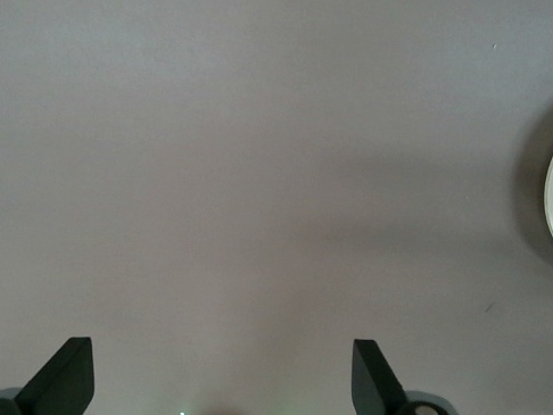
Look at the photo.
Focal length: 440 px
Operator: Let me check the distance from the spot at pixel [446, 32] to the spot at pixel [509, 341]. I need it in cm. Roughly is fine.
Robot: 47cm
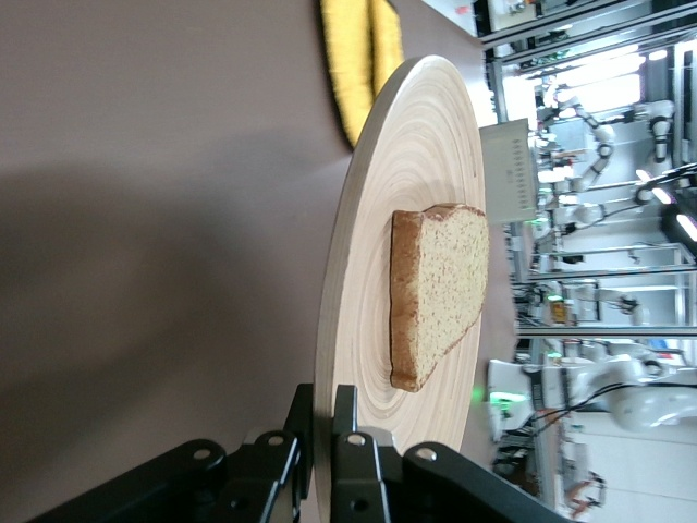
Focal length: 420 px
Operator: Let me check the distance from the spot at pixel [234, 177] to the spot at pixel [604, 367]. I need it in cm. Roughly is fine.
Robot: 109cm
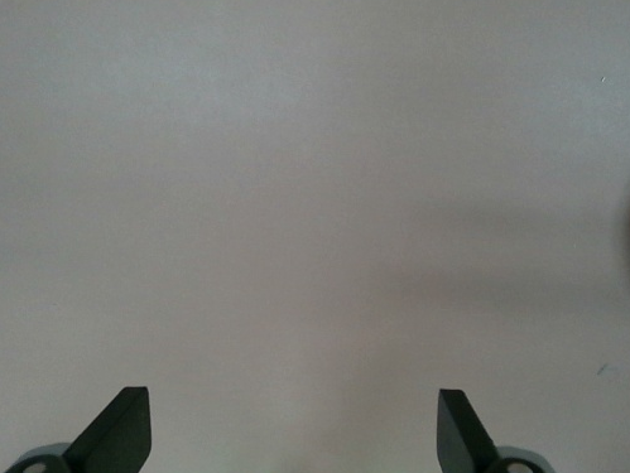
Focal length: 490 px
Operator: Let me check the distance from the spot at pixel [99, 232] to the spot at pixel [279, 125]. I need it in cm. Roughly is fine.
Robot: 29cm
